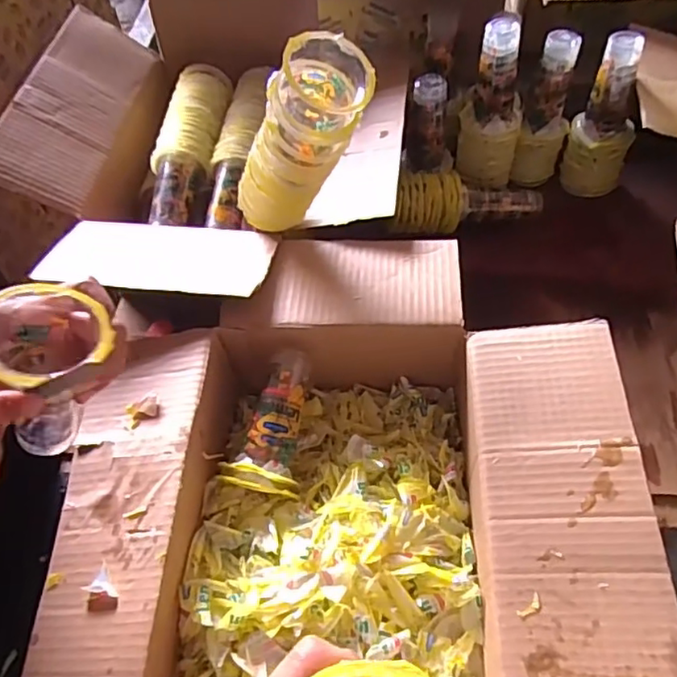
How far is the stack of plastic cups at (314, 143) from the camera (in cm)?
53.7
